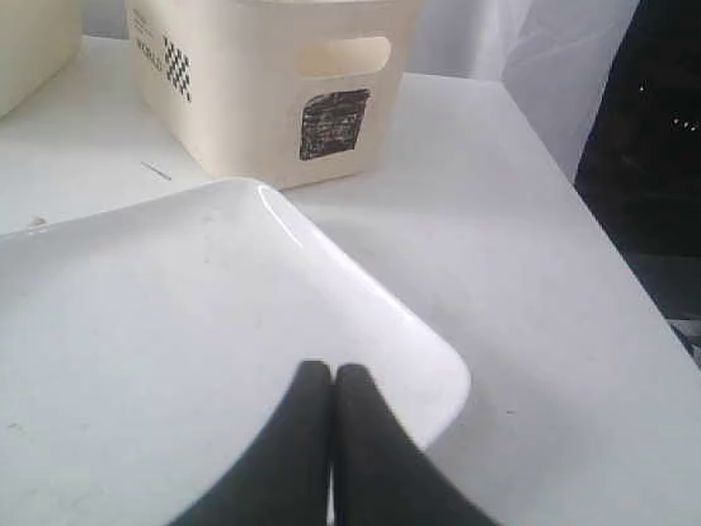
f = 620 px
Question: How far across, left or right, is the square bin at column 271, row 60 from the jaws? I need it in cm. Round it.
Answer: left 4

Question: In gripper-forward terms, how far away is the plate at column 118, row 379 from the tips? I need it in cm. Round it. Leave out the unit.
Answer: 18

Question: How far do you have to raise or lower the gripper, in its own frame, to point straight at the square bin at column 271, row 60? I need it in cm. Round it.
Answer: up 4

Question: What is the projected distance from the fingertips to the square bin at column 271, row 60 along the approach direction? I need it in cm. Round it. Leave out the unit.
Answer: 30

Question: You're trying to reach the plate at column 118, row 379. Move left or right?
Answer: left

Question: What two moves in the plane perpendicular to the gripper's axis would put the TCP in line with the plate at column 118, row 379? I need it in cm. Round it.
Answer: left 11 / down 11

